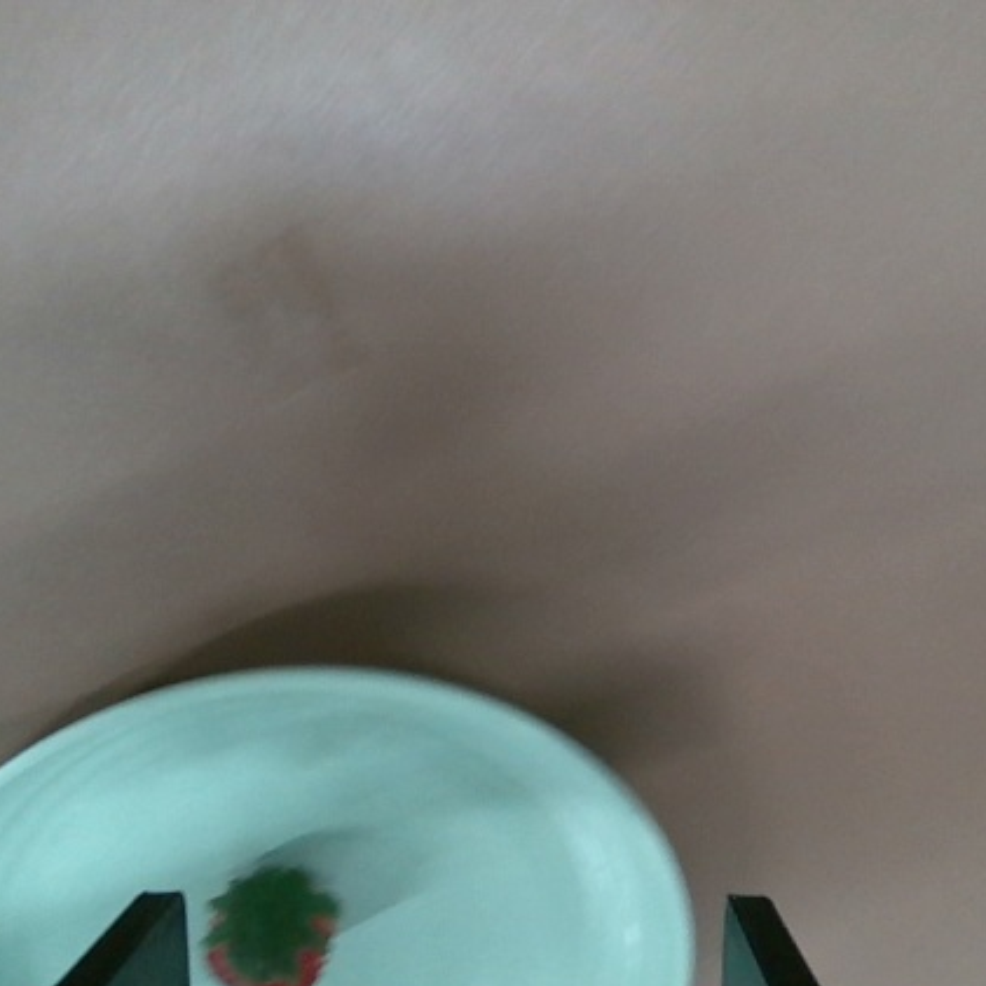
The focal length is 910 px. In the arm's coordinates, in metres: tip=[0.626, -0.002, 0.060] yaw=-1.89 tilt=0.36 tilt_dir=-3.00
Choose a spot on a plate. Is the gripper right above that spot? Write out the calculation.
Plate: pixel (485, 914)
Going straight down, the gripper lands at: (431, 738)
Gap right in the image ≈ 0.012 m
Gap up in the image ≈ -0.061 m
Image right, in the arm's axes = (cos(yaw), sin(yaw)) = (cos(-1.89), sin(-1.89)) = (-0.314, -0.949)
Image up, in the arm's axes = (-sin(yaw), cos(yaw)) = (0.949, -0.314)
Move = gap right × image right + gap up × image up = 0.012 × (-0.314, -0.949) + (-0.061) × (0.949, -0.314) = (-0.062, 0.008) m
Goal = tip + move = (0.626, -0.002) + (-0.062, 0.008) = (0.564, 0.006) m
Length of the move = √((-0.062)² + 0.008²) = 0.063 m
Lined up (within 0.02 m)? 0.063 ≥ 0.02, so no
